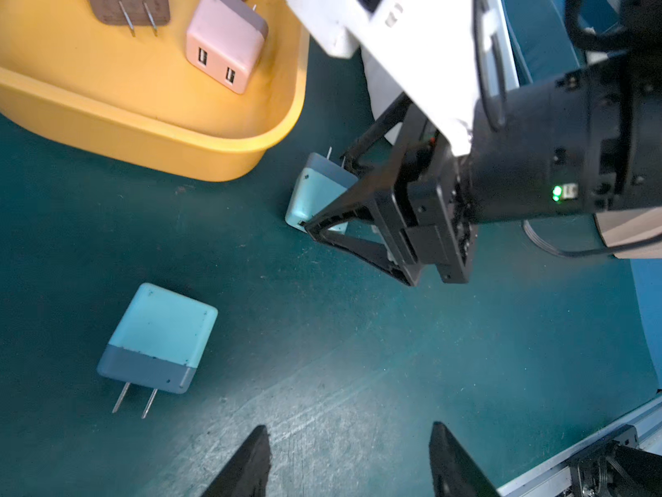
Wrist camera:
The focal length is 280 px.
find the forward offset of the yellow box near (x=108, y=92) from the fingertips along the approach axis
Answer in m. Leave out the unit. 0.125
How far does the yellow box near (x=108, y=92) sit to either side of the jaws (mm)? 141 left
